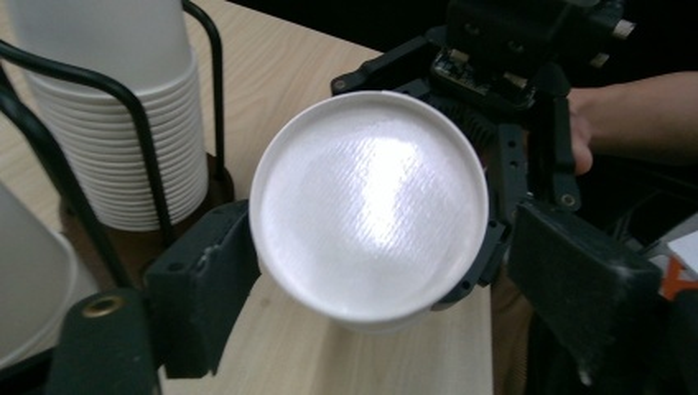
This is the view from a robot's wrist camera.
A grasp on the white paper cup at 369,193 requires a jaw opening of about 2 inches.
The distance from the camera to the white paper cup at 369,193 comes out to 3 inches.
